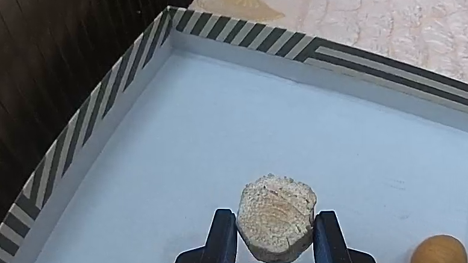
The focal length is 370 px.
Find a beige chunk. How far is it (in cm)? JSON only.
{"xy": [276, 213], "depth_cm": 11.2}
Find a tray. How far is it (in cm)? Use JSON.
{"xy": [209, 104], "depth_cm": 21.9}
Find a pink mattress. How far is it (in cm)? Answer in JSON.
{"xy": [446, 1], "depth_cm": 30.6}
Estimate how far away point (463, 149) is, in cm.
20.4
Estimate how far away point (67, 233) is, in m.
0.17
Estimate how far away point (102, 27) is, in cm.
38.3
